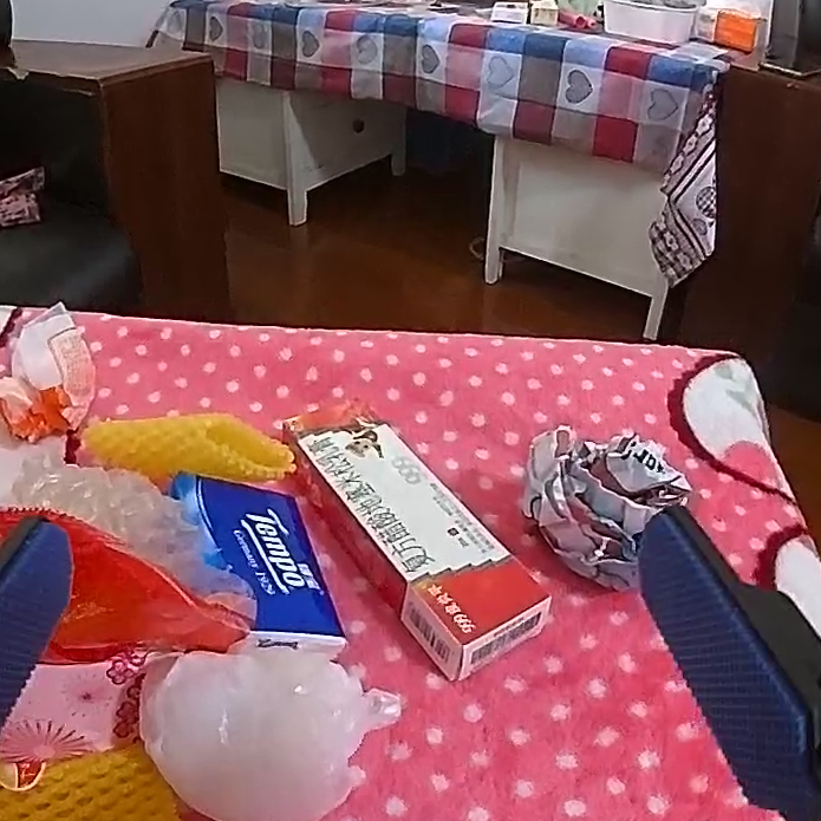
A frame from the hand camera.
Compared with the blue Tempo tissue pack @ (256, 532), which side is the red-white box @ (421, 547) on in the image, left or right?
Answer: Right.
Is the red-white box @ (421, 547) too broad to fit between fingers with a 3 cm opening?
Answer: Yes.
